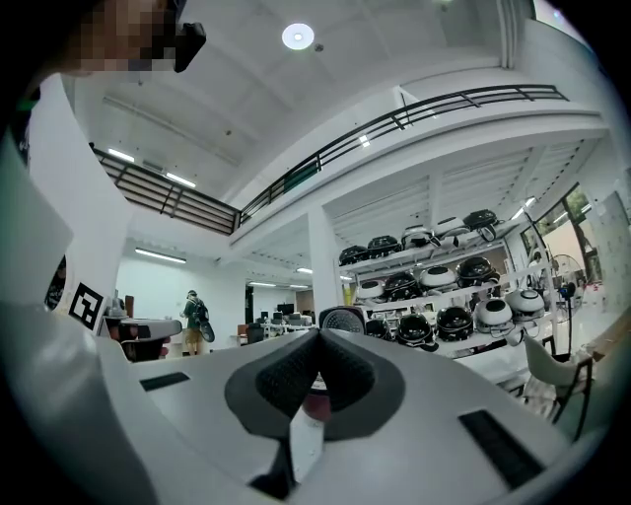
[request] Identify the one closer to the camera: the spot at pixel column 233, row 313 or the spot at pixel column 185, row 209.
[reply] The spot at pixel column 185, row 209, by the look of it.
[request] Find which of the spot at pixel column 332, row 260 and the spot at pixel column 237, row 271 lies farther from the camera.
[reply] The spot at pixel column 237, row 271 lies farther out.
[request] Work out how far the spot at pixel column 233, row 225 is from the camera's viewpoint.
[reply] I'd say 3.43 meters.
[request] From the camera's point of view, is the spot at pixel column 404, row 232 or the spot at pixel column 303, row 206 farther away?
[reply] The spot at pixel column 303, row 206 is further away.
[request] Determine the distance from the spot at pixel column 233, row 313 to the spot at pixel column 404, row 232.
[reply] Somewhere around 4.77 meters.
